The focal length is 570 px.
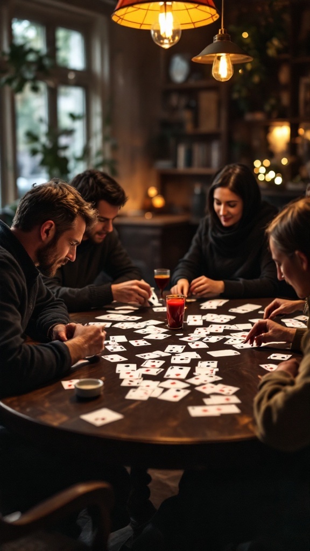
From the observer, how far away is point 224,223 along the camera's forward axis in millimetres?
3133

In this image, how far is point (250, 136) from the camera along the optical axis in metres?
5.91

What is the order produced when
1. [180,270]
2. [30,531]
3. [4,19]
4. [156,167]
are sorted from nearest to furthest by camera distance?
[30,531], [180,270], [4,19], [156,167]

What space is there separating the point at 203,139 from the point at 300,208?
16.1 ft

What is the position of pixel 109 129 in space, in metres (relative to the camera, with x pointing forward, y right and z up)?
(5.94, -0.47, 1.52)

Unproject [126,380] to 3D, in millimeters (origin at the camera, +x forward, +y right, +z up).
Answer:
(1670, -82, -307)

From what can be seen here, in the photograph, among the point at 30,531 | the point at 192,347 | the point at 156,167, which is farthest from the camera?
the point at 156,167

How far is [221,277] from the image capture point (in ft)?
10.5

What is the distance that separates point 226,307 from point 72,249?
87 centimetres

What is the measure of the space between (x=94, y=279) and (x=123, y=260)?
190 mm

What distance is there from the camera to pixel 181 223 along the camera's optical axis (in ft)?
18.7

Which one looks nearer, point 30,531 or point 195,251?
point 30,531

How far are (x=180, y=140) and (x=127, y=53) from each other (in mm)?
1061

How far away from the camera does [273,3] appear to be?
480cm

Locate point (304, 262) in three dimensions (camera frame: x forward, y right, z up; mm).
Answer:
(1507, 393, 33)

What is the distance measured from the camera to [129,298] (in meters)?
2.61

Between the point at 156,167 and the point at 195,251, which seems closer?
the point at 195,251

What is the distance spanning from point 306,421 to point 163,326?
107cm

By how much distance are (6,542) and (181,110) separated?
5.61 metres

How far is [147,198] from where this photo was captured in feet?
20.8

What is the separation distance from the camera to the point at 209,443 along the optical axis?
4.21 feet

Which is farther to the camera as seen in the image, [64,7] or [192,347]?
[64,7]

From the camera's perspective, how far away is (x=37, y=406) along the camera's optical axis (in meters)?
1.49
